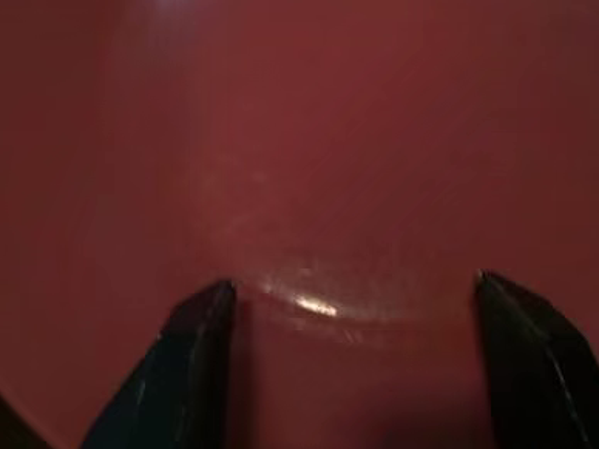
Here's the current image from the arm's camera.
(1) I'm trying to figure out if the spot at <150, 42> or the spot at <527, 250> is closer to the camera. Which?
[a] the spot at <527, 250> [b] the spot at <150, 42>
Solution: [a] the spot at <527, 250>
(2) How much further from the camera does the spot at <219, 145> appear to be than the spot at <36, 414>?
[a] 0.04 m [b] 0.07 m
Solution: [a] 0.04 m
(3) Distance, the spot at <219, 145> to the spot at <527, 250>?
[a] 0.11 m [b] 0.06 m
Solution: [b] 0.06 m
(4) Measure how far the spot at <36, 414> and the spot at <159, 153> are from each other.
[a] 0.11 m [b] 0.06 m
Solution: [b] 0.06 m
(5) For the log: distance between the spot at <436, 317> and the spot at <334, 47>?
[a] 0.06 m [b] 0.02 m [c] 0.03 m [d] 0.12 m
Solution: [a] 0.06 m
(6) The spot at <159, 153> is how far from the camera?
[a] 0.09 m [b] 0.13 m [c] 0.06 m
Solution: [b] 0.13 m
(7) What's the camera's distance to the spot at <436, 317>?
[a] 0.11 m [b] 0.22 m [c] 0.41 m
Solution: [a] 0.11 m
